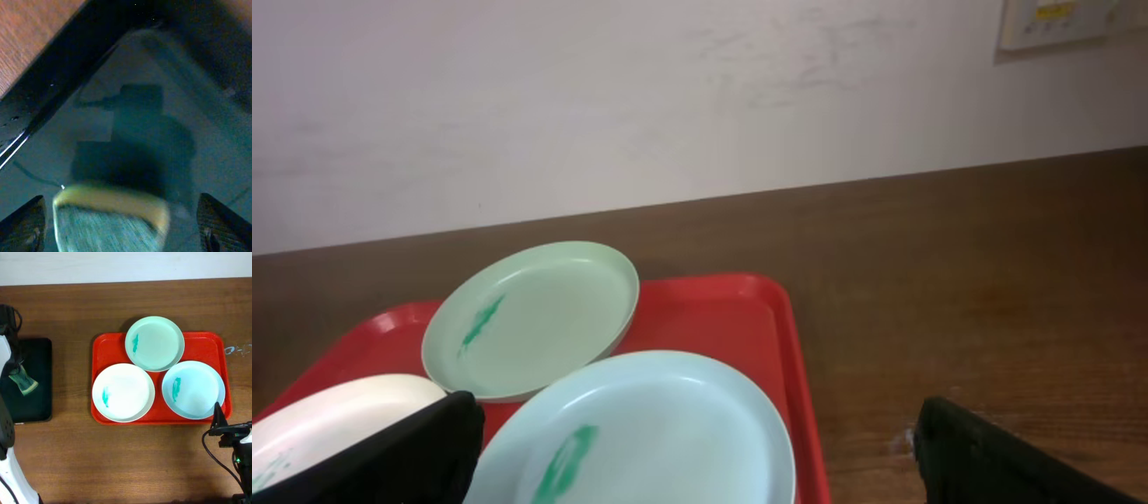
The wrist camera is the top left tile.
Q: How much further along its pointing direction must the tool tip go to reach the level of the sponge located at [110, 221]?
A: 1.2 cm.
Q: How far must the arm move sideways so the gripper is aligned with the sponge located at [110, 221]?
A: 0.6 cm left.
